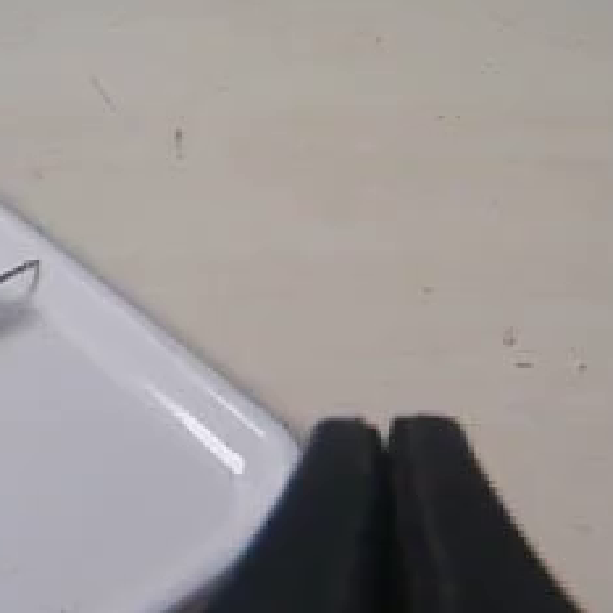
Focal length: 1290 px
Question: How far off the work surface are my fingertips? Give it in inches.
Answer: 7.1 inches

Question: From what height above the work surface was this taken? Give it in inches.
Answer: 10.6 inches

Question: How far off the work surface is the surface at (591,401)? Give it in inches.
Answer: 0.0 inches

